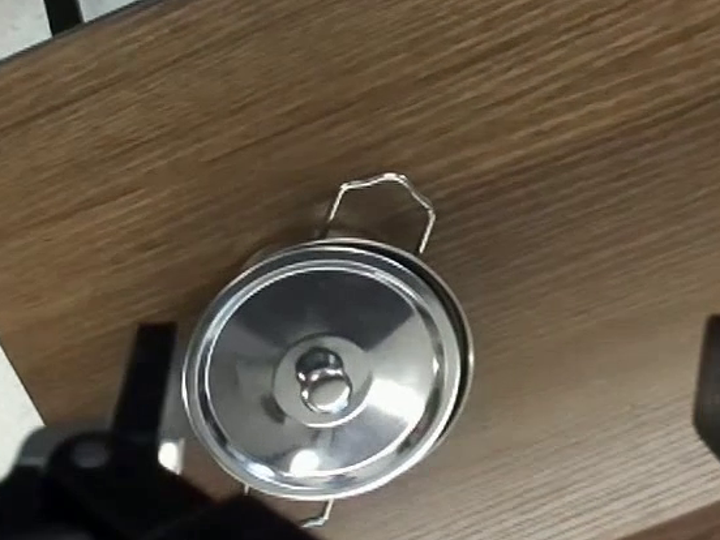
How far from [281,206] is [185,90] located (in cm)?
5.6

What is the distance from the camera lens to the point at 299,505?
0.403 m

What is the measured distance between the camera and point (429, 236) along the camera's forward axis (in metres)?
0.367

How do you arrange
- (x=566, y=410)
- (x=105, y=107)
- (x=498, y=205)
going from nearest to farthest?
(x=105, y=107) < (x=498, y=205) < (x=566, y=410)

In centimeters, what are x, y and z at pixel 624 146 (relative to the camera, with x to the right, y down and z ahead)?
(9.8, -4.6, 36.7)

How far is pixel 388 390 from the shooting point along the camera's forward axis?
0.359 meters

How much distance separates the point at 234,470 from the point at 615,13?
0.216 metres

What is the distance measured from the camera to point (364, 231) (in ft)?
1.194

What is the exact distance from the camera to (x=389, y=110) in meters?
0.349

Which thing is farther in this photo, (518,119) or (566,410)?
(566,410)

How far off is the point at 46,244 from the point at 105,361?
0.052 meters

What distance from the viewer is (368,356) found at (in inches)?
13.99

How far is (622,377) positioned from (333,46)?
0.180 metres

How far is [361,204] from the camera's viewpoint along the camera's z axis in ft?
1.182

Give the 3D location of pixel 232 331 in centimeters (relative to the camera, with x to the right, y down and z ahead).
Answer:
(-4.6, 2.2, 34.0)

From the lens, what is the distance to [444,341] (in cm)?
35.3

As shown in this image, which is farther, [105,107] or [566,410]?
[566,410]

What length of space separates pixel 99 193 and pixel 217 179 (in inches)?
1.70

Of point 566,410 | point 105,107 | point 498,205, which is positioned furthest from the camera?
point 566,410

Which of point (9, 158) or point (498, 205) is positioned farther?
point (498, 205)

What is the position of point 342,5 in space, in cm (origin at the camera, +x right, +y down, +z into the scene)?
(-0.7, -9.3, 33.4)

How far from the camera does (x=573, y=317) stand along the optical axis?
0.388 m

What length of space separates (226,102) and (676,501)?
25.8 cm
